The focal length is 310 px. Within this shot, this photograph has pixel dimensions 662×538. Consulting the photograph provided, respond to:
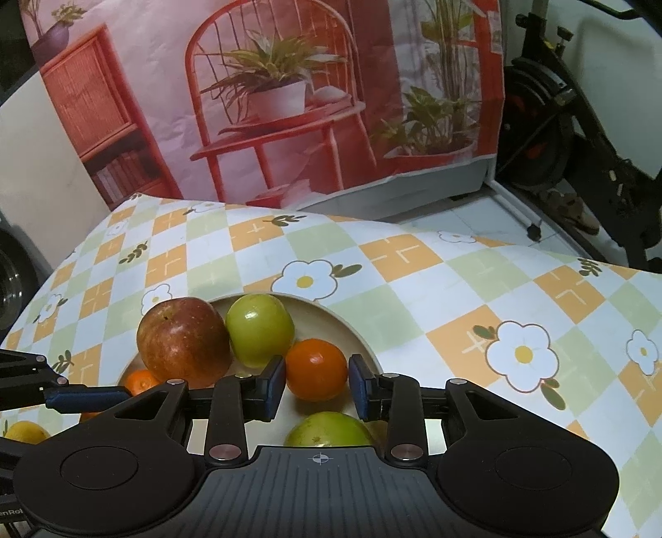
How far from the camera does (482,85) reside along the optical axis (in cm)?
69.1

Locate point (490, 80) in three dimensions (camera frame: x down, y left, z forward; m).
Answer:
(-0.646, -0.536, 0.677)

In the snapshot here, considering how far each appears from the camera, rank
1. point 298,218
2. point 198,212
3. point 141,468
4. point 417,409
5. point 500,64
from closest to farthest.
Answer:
point 141,468 → point 417,409 → point 298,218 → point 198,212 → point 500,64

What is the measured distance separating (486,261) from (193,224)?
1.103 ft

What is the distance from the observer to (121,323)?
27.4 centimetres

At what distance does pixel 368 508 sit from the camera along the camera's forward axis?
0.044 meters

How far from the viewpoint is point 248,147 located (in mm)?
710

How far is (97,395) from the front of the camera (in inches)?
5.87

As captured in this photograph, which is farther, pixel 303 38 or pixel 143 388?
pixel 303 38

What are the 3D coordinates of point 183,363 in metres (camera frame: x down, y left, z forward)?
(0.044, 0.079, 0.168)

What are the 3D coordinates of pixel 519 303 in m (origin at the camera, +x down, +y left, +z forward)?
(0.010, -0.154, 0.199)

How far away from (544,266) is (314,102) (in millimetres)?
662

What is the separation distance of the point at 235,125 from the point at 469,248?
0.640 metres

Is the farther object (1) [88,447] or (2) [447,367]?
(2) [447,367]

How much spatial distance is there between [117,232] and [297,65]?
1.780 ft

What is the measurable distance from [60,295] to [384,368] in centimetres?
45.8

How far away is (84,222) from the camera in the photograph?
3.117ft

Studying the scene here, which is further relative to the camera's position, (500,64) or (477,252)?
(500,64)

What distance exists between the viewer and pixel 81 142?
1.741 ft

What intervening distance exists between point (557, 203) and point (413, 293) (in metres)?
1.082

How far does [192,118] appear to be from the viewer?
61.1 cm

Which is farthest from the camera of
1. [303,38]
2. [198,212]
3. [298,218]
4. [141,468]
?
[303,38]

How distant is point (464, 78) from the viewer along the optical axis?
26.58 inches
